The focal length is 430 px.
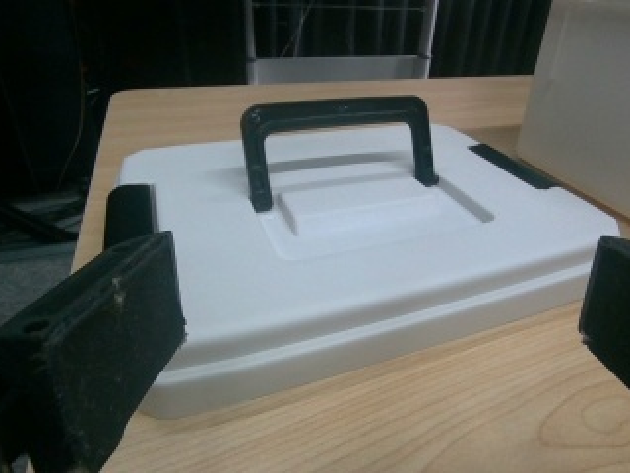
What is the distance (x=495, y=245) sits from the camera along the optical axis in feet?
0.62

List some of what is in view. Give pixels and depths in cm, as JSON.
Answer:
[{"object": "black handle", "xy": [335, 113], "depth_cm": 22.2}]

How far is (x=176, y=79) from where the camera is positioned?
70.02 inches

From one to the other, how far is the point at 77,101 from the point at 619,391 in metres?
1.78

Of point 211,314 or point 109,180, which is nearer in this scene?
point 211,314

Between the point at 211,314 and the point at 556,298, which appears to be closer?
the point at 211,314

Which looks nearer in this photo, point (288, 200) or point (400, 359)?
point (400, 359)

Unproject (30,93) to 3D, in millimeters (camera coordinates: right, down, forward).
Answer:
(-959, -483, 1495)

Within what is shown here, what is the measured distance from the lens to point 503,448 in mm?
136

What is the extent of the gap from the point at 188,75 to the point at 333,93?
147.0 centimetres

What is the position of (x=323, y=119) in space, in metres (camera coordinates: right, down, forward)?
(0.005, -0.060, 0.221)

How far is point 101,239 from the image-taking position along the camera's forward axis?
0.23m

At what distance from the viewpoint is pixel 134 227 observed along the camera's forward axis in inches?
7.88

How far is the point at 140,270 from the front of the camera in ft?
0.25

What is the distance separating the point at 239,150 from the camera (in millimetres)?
276

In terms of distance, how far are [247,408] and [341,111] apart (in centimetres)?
14.9

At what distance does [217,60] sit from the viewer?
1794mm

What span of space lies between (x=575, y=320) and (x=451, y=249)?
67mm
